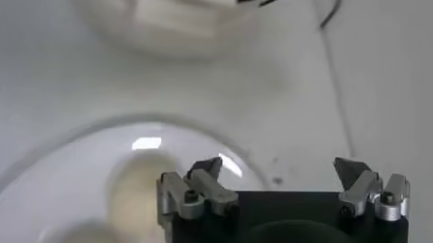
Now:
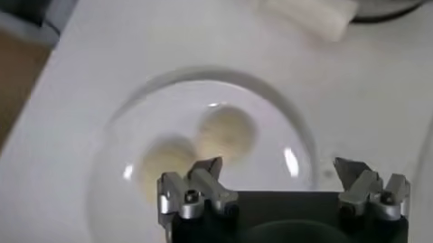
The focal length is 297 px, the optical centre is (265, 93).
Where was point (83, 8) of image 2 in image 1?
out of view
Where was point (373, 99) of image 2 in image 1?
[294, 92]
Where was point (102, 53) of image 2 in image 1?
out of view
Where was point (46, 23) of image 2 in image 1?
out of view
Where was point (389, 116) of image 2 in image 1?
[313, 104]
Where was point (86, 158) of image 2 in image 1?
out of view
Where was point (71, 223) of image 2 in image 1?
out of view
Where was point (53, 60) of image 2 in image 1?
out of view
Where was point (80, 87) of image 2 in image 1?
out of view
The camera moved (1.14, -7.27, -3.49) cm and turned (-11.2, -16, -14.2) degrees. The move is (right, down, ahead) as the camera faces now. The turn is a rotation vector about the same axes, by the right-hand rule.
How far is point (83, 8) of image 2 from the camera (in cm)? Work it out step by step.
Match in image 1: out of view, so can't triangulate
Depth by eye ≈ 41.0 cm
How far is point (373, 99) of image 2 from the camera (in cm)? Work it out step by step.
Match in image 1: (294, 92)
Lens distortion: small
Corrected for the turn = (294, 92) rotated by (11.2, 16, 14.2) degrees = (390, 50)
Shift in y = 50 - 99 = -49 px
Pixels from centre = 50 - 93 = -43 px
Depth = (focal length * move down - pixels from centre * move ahead) / shift = (297 * (-7.27) - (-43) * (-3.49)) / (-49) = (-2159.19 - 150.07) / (-49) = -2309.26 / (-49) = 47.1 cm
